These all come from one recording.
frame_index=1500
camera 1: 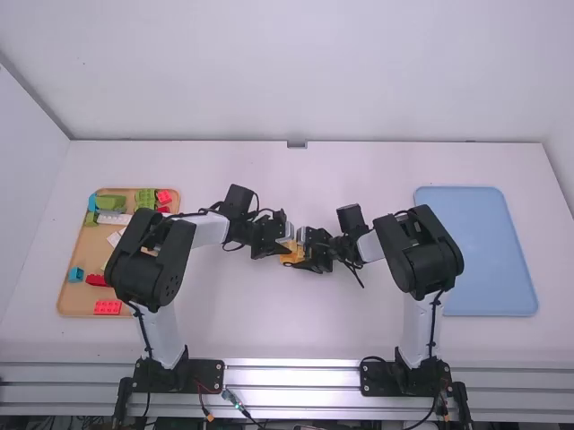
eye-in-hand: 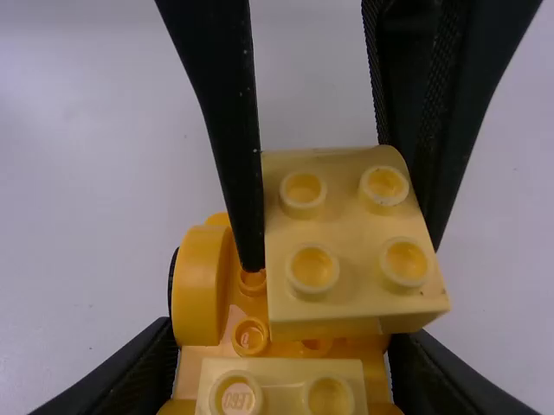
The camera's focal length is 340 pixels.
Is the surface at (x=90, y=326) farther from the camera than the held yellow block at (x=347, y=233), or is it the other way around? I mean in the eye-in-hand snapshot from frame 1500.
The surface at (x=90, y=326).
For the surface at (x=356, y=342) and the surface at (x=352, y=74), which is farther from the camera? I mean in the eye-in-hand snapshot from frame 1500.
The surface at (x=352, y=74).
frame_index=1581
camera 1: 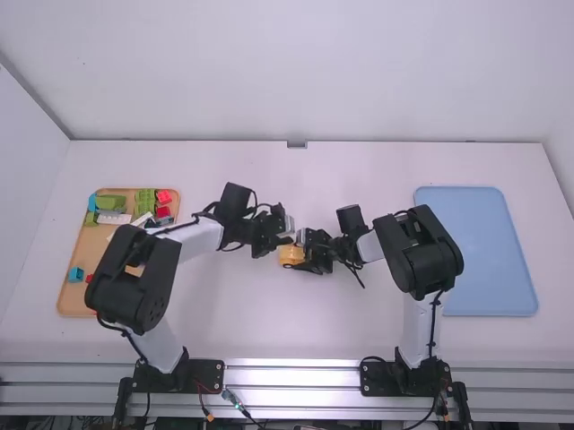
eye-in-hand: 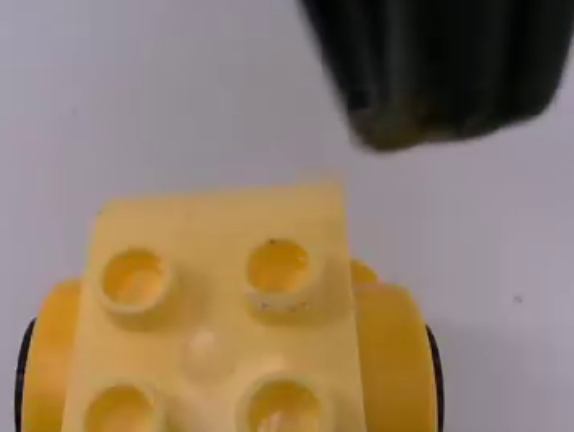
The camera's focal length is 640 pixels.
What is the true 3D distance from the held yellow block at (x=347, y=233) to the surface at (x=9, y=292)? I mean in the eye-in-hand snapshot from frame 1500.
118 millimeters.
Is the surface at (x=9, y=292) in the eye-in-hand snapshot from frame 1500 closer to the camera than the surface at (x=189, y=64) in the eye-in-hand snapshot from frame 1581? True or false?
True.
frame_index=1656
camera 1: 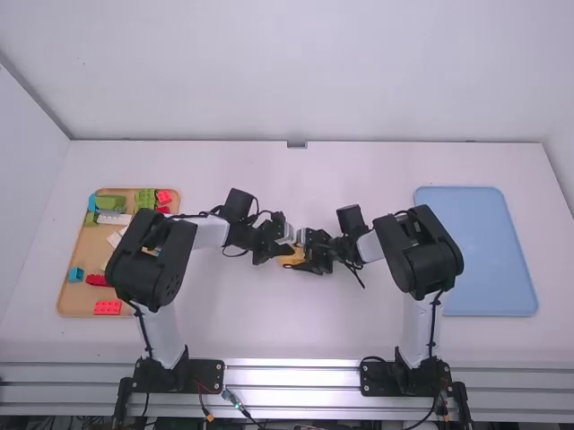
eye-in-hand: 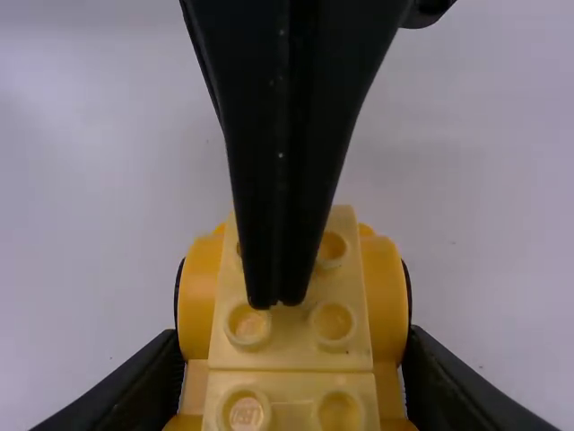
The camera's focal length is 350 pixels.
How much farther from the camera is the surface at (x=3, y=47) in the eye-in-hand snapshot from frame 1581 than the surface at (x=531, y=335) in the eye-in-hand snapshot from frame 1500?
62 millimeters.
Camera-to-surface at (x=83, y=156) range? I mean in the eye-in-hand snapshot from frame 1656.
153 millimeters.
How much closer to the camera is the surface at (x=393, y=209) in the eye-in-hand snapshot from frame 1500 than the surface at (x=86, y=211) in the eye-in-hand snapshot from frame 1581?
69 millimeters.
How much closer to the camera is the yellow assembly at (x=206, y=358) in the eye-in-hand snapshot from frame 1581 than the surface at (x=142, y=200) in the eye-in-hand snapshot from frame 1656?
67 millimeters.
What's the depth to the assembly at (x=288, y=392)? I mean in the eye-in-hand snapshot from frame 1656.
62 millimeters.
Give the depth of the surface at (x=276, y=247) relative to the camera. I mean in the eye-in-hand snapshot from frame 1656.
56 millimeters.
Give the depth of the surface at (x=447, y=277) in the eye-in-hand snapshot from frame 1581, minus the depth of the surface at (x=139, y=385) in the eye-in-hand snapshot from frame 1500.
60 millimeters.
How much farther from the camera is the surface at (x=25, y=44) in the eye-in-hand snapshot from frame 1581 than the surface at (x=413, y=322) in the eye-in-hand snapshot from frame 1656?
59 millimeters.
